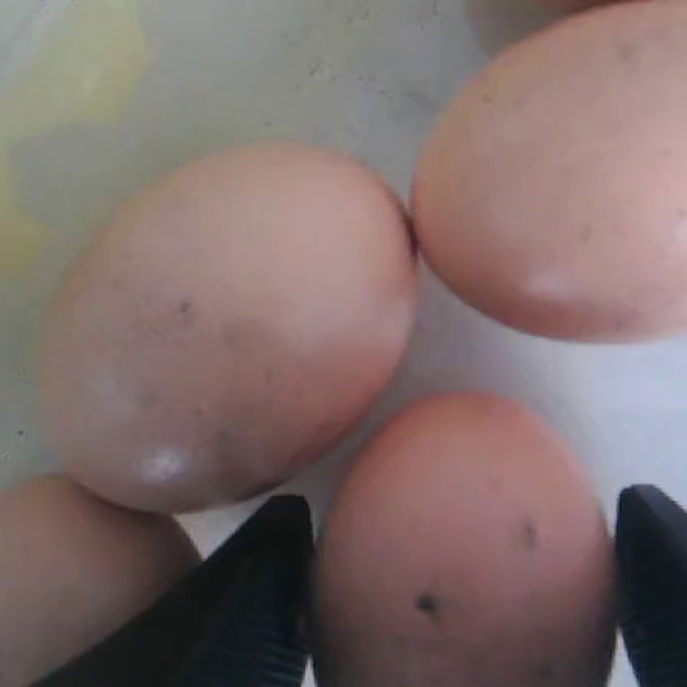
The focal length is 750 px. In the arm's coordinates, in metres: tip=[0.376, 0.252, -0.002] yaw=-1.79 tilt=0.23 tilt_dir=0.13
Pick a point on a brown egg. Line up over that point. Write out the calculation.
Brown egg: at (466, 596)
Going straight down, the gripper lands at: (462, 547)
Offset right in the picture ≈ 0.001 m
Offset up in the picture ≈ 0.007 m (measured parallel to the ground, though from here the point appears below the landing spot)
Picture right, in the arm's axes = (cos(yaw), sin(yaw)) = (cos(-1.79), sin(-1.79)) = (-0.217, -0.976)
Picture up, in the arm's axes = (-sin(yaw), cos(yaw)) = (0.976, -0.217)
Move = offset right × picture right + offset up × picture up = 0.001 × (-0.217, -0.976) + 0.007 × (0.976, -0.217) = (0.007, -0.002) m
New position = tip + move = (0.376, 0.252) + (0.007, -0.002) = (0.383, 0.250) m
Length of the move = √(0.007² + (-0.002)²) = 0.007 m
Lined up before moving (within 0.02 m)? 0.007 < 0.02, so yes
